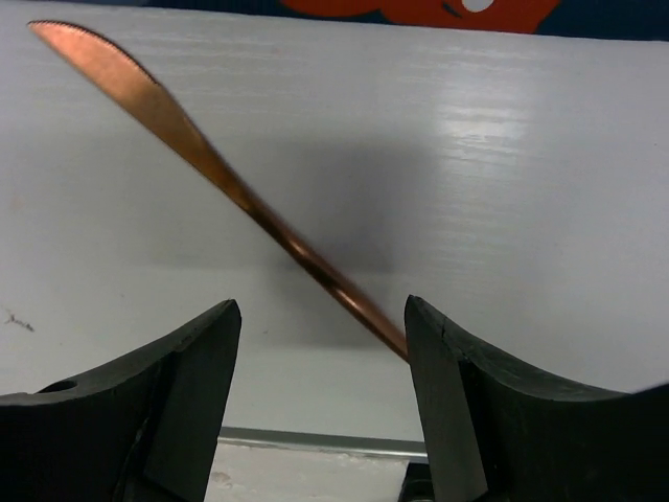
[request] How far off is the spot at pixel x=610, y=255 from whoever took this picture?
1: 158 millimeters
2: 234 millimeters
[reply] 1
[request] What distance is the spot at pixel x=45, y=130 from the camera at?
1: 138 millimeters
2: 221 millimeters
[reply] 1
[request] Estimate the distance from the camera to the spot at pixel x=81, y=255.
1: 88 millimeters
2: 325 millimeters
3: 169 millimeters
[reply] 3
